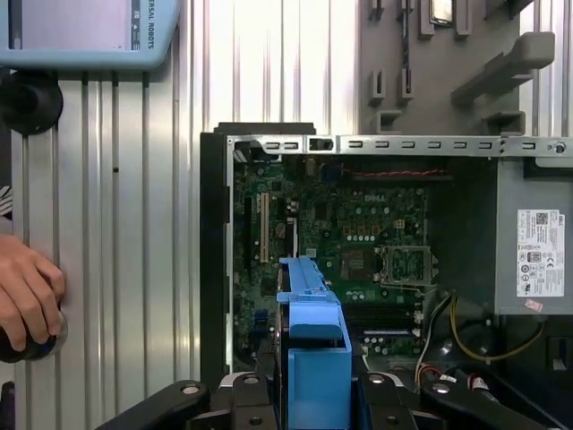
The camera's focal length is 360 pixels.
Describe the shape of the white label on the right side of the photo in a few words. An upright rectangle
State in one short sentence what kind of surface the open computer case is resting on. It is resting on a grooved, silver metal table.
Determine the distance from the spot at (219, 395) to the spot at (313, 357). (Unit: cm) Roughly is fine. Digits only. 3
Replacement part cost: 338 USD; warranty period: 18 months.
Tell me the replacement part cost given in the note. 338 USD
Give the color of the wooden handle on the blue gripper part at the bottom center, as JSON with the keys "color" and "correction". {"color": null, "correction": "The blue gripper part has no wooden handle visible."}
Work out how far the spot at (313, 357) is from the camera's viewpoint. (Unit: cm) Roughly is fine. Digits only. 12
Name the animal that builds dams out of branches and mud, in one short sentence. The beaver builds dams out of branches and mud.
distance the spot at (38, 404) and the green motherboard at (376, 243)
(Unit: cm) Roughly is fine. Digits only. 49
